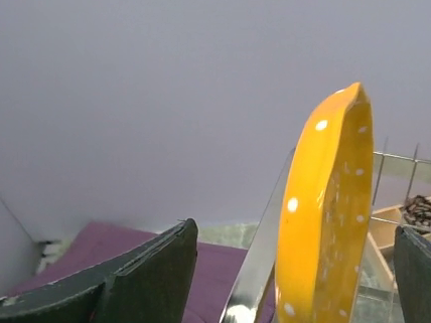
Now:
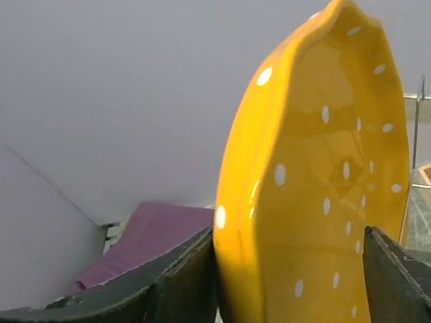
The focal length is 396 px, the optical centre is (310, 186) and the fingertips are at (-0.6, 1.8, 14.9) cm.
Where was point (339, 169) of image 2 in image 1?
[335, 196]
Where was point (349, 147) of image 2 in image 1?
[338, 182]
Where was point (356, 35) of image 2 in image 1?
[356, 105]
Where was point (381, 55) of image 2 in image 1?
[365, 120]
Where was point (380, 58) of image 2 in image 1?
[364, 122]
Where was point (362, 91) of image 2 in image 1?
[347, 142]
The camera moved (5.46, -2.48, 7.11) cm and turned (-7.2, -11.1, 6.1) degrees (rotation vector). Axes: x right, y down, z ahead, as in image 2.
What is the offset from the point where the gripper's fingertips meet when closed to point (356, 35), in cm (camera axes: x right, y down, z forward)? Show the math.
Match in image 1: (356, 105)
Lens distortion: small
Without the rotation = (356, 105) rotated by (7.2, 11.1, -6.1) degrees = (427, 38)
Shift in x = 427 - 356 = 71 px
Pixels from centre = 427 - 310 = 117 px
Depth = (focal length × move right - pixels from centre × move ahead) / shift = (396 × 5.46 - 117 × 7.11) / 71 = (2162.16 - 831.87) / 71 = 1330.29 / 71 = 18.7 cm
Right of the camera = (x - centre x) × depth / focal length = (356 - 310) × 18.7 / 396 = 2.2 cm
Down from the camera = (y - centre y) × depth / focal length = (35 - 186) × 18.7 / 396 = -7.1 cm
Offset = (right, down, depth) - fingertips = (2.2, -7.1, 18.7) - (-0.6, 1.8, 14.9) = (2.8, -8.9, 3.8) cm
Would closing now pinch that exact spot? no
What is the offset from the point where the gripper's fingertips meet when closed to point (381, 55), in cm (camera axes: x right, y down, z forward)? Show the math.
Match in image 1: (365, 120)
Lens distortion: small
Without the rotation = (365, 120) rotated by (7.2, 11.1, -6.1) degrees = (439, 53)
Shift in x = 439 - 381 = 58 px
Pixels from centre = 439 - 310 = 129 px
Depth = (focal length × move right - pixels from centre × move ahead) / shift = (396 × 5.46 - 129 × 7.11) / 58 = (2162.16 - 917.19) / 58 = 1244.97 / 58 = 21.5 cm
Right of the camera = (x - centre x) × depth / focal length = (381 - 310) × 21.5 / 396 = 3.9 cm
Down from the camera = (y - centre y) × depth / focal length = (55 - 186) × 21.5 / 396 = -7.1 cm
Offset = (right, down, depth) - fingertips = (3.9, -7.1, 21.5) - (-0.6, 1.8, 14.9) = (4.5, -8.9, 6.6) cm
Would closing now pinch that exact spot? no
